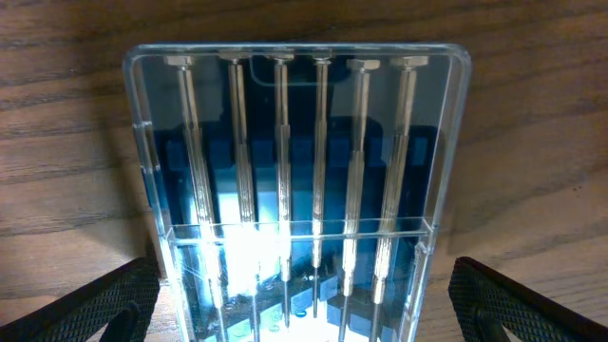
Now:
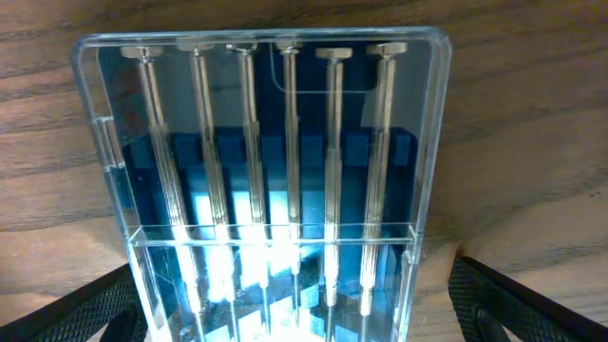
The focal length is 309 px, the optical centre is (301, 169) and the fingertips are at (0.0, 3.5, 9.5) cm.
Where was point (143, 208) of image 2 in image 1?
[172, 209]
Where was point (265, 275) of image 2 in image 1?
[287, 269]
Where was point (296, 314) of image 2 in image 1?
[314, 306]
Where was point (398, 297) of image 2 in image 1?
[411, 285]
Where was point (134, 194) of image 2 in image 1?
[166, 195]
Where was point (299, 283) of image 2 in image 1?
[318, 276]
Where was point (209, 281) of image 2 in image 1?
[228, 278]
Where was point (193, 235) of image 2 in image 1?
[220, 233]
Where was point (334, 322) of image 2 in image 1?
[350, 311]
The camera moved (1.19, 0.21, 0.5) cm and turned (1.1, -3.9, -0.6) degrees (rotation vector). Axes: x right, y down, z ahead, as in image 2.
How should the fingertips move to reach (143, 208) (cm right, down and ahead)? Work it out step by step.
Match in image 1: (172, 209)
Lens distortion: small
Without the rotation = (172, 209) rotated by (-1.1, 3.9, 0.6) degrees = (195, 213)
Disparity in x = 195 - 143 = 52 px
Pixels from centre = 195 - 301 = -106 px
Depth = (focal length * move right - pixels from centre * move ahead) / disparity = (309 * 1.19 - (-106) * 0.5) / 52 = (367.71 - (-53)) / 52 = 420.71 / 52 = 8.1 cm
Right of the camera = (x - centre x) * depth / focal length = (143 - 301) * 8.1 / 309 = -4.1 cm
Down from the camera = (y - centre y) * depth / focal length = (208 - 169) * 8.1 / 309 = 1.0 cm
From the fingertips = (right, down, depth) - fingertips = (-4.1, 1.0, 8.1) - (0.0, 3.5, 9.5) = (-4.1, -2.5, -1.4) cm
Between the fingers? no
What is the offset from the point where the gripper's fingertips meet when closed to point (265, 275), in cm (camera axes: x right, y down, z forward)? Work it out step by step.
Match in image 1: (287, 269)
Lens distortion: small
Without the rotation = (287, 269) rotated by (-1.1, 3.9, 0.6) degrees = (307, 275)
Disparity in x = 307 - 265 = 42 px
Pixels from centre = 307 - 301 = 6 px
Depth = (focal length * move right - pixels from centre * move ahead) / disparity = (309 * 1.19 - 6 * 0.5) / 42 = (367.71 - 3) / 42 = 364.71 / 42 = 8.7 cm
Right of the camera = (x - centre x) * depth / focal length = (265 - 301) * 8.7 / 309 = -1.0 cm
Down from the camera = (y - centre y) * depth / focal length = (275 - 169) * 8.7 / 309 = 3.0 cm
From the fingertips = (right, down, depth) - fingertips = (-1.0, 3.0, 8.7) - (0.0, 3.5, 9.5) = (-1.0, -0.5, -0.8) cm
Between the fingers? yes
